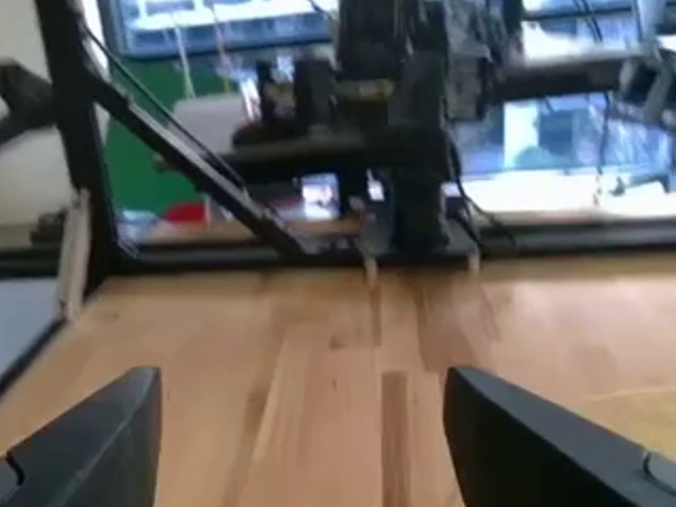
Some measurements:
- depth margin point (405, 228) over point (308, 83) (m): 0.180
- nearest pick (point (630, 11), point (643, 306)): point (643, 306)
- line length point (643, 306) to point (405, 228) (m): 0.231
- camera-nearest of point (418, 83) and point (401, 484): point (401, 484)
- point (405, 429) distance from lens (m): 0.482
